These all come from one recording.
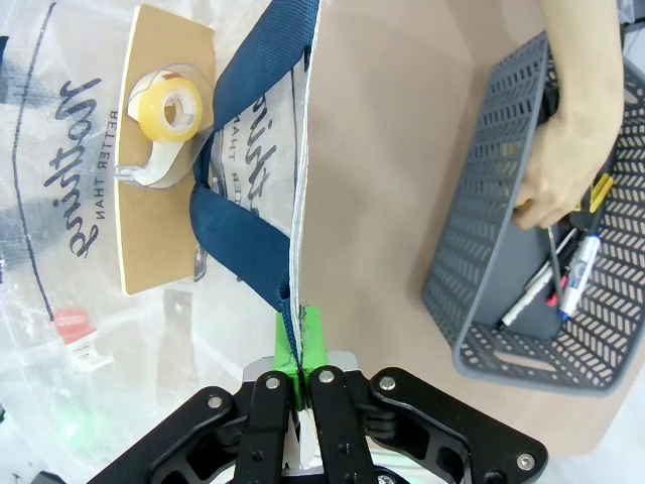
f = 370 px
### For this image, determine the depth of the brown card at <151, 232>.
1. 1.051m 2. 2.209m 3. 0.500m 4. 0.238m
4.

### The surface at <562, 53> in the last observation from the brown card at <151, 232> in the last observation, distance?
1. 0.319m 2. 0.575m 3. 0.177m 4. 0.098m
1.

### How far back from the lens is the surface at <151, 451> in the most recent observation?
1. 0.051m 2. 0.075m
2.

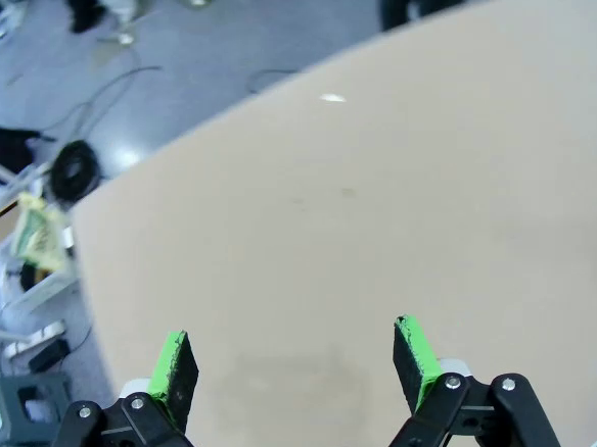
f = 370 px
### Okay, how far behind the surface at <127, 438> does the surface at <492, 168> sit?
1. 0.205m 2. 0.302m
2.

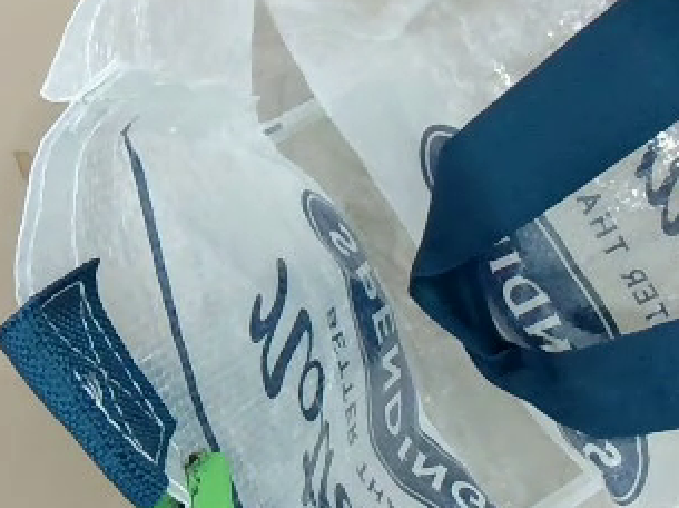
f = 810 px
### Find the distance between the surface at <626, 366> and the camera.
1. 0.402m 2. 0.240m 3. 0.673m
2.

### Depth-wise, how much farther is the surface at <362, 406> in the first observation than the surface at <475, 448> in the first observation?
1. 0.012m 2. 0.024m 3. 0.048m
2.

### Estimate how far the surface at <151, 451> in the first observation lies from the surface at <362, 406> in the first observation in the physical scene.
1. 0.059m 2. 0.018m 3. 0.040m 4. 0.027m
1.

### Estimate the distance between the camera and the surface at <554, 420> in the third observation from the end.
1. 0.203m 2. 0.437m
2.

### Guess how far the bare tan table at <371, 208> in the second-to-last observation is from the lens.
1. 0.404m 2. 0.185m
1.

